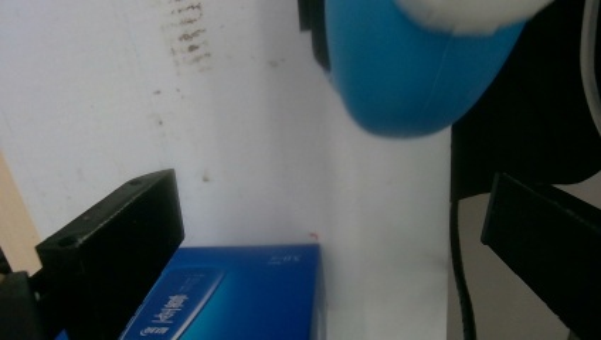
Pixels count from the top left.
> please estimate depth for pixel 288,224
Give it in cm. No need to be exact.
roughly 35 centimeters
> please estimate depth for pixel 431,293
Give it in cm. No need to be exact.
roughly 35 centimeters
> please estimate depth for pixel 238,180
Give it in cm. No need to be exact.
roughly 34 centimeters
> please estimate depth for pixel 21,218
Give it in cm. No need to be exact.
roughly 40 centimeters
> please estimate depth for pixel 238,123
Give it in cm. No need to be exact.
roughly 32 centimeters
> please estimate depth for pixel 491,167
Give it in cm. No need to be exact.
roughly 41 centimeters
